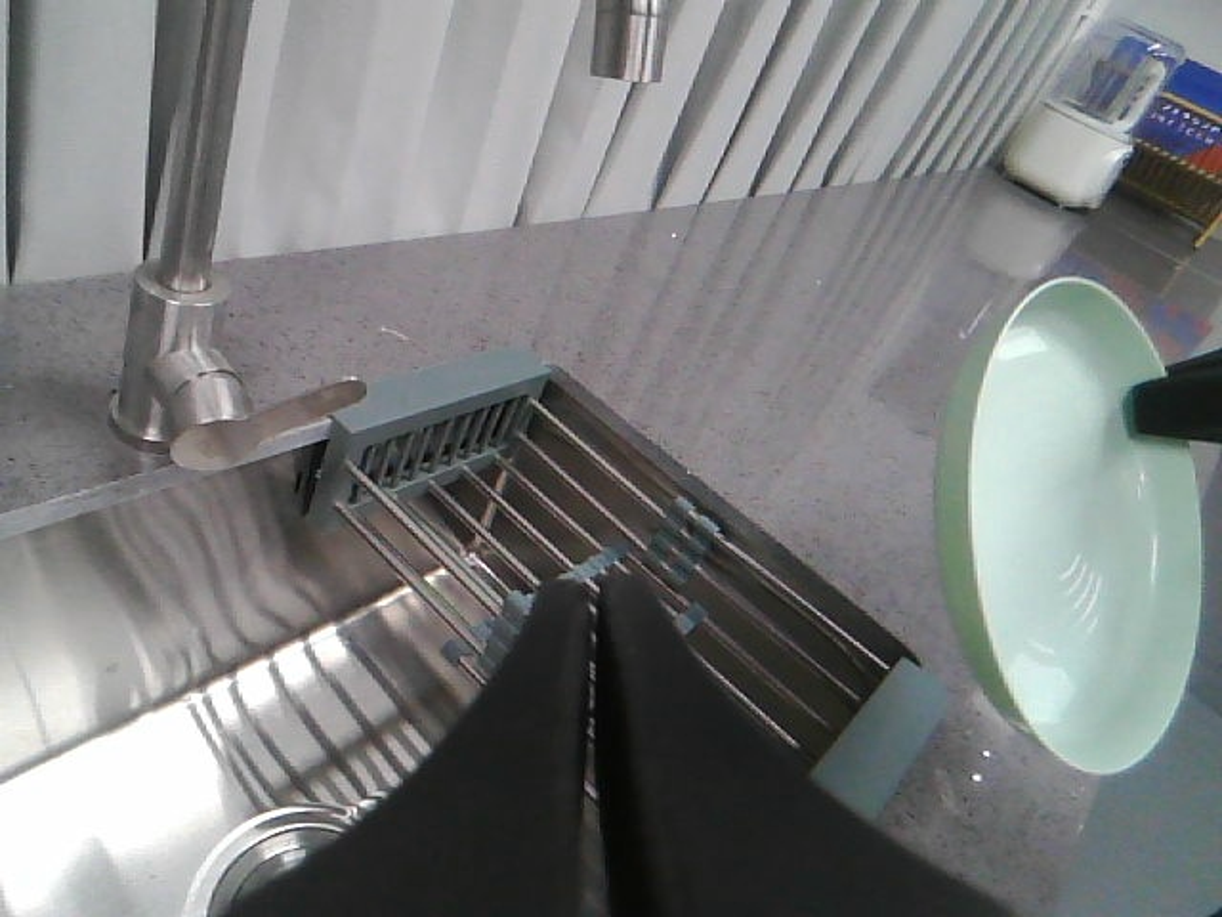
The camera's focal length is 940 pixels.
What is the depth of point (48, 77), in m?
0.496
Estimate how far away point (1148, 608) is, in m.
0.417
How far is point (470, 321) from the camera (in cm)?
72.3
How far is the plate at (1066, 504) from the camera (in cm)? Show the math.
True size: about 18.9 cm
Edge pixels: (1046, 283), (1091, 770)
Apparent size = sqrt((1091 - 1046)^2 + (770 - 283)^2) = 489 px
Distance from the camera = focal length * true size / apparent size = 940 * 18.9 / 489 = 36.3 cm
